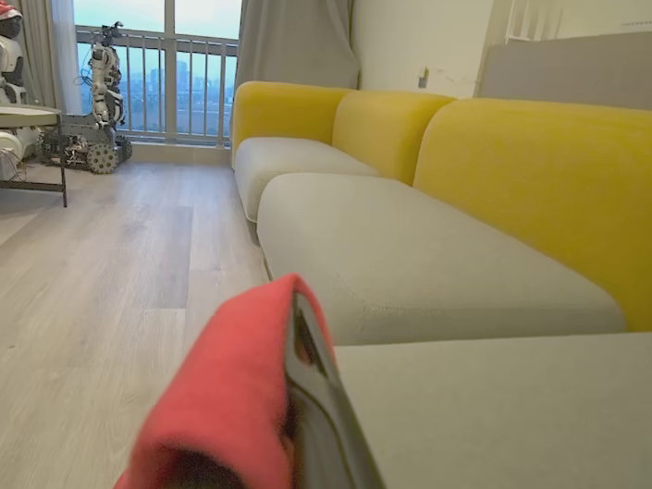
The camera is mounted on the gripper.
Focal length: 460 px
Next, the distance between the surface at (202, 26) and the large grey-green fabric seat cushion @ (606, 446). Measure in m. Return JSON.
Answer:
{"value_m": 3.90}
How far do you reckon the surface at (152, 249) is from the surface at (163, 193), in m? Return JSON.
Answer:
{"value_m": 0.91}
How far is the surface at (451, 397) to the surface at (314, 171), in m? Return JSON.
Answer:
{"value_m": 1.42}
